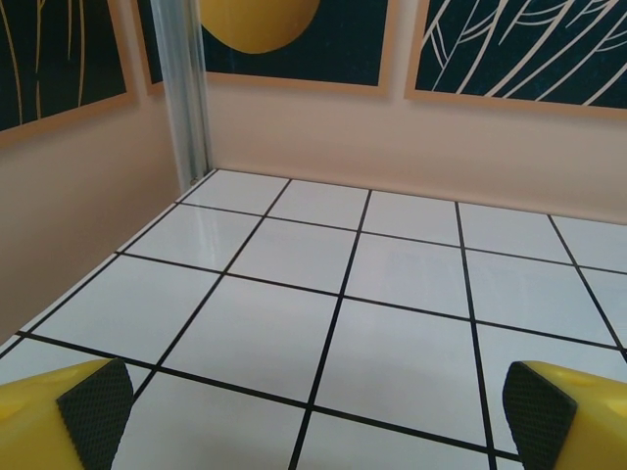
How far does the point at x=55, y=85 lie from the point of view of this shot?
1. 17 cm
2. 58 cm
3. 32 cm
3. 32 cm
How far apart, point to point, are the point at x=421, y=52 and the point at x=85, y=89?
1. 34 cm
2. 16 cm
1. 34 cm
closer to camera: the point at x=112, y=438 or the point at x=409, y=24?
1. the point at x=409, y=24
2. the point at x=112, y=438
2. the point at x=112, y=438
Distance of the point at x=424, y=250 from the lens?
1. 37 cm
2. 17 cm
1. 37 cm
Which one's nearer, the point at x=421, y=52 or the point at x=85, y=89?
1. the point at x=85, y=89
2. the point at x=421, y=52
1. the point at x=85, y=89
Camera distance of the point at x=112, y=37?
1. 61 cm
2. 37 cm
2. 37 cm
